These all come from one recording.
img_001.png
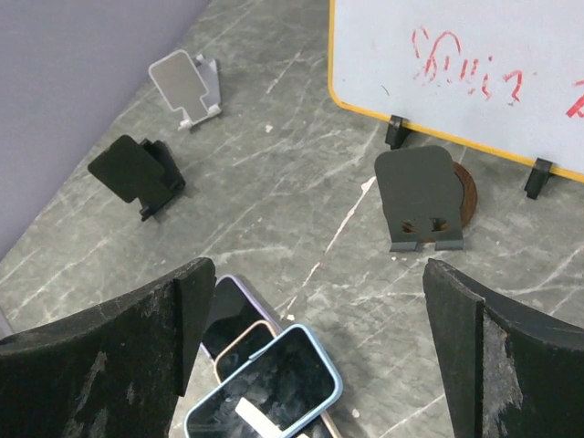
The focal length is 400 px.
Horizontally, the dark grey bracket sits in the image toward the right.
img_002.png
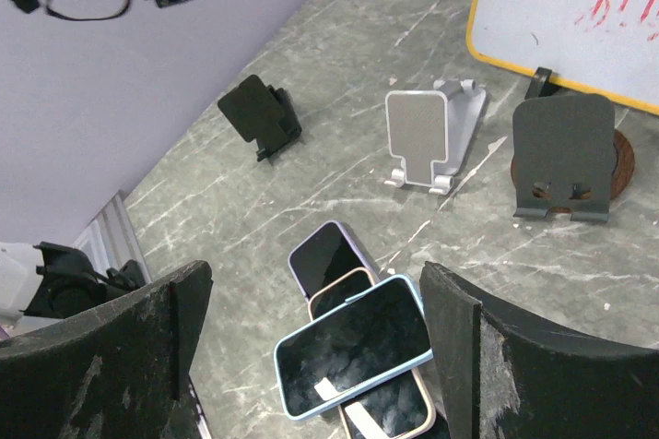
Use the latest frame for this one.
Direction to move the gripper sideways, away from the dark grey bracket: left.
